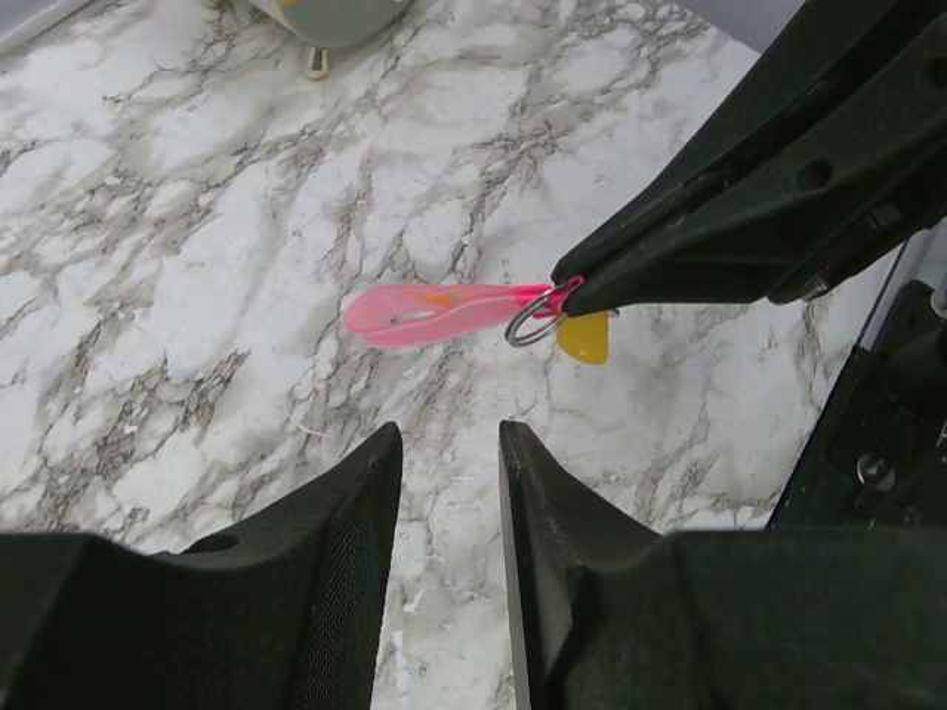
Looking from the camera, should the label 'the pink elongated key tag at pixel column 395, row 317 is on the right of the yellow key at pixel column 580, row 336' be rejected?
yes
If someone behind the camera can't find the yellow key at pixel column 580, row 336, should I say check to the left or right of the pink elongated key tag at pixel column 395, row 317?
right
